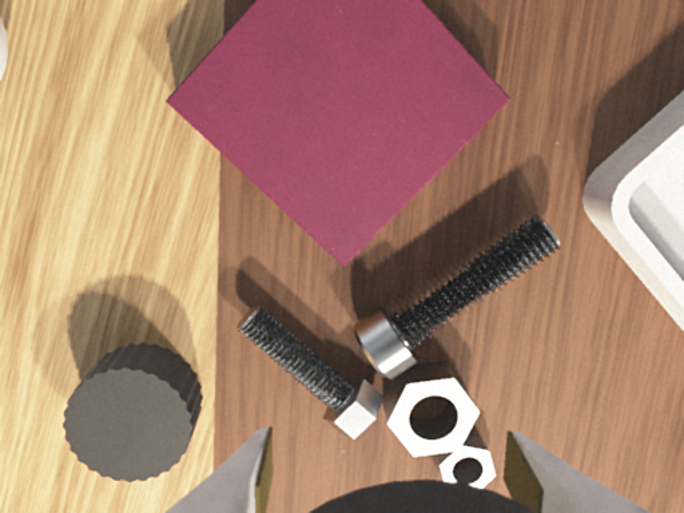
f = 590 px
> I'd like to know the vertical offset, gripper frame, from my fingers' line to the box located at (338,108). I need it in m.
Target offset 0.090 m up.
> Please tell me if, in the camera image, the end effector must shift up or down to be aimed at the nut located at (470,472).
Direction: down.
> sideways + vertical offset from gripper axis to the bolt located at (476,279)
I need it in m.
Move 0.048 m to the right and 0.015 m up.
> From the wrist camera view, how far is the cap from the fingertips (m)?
I estimate 0.155 m.
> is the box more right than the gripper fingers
Nope.
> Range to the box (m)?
Maybe 0.242 m.
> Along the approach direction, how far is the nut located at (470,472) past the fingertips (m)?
0.139 m ahead.
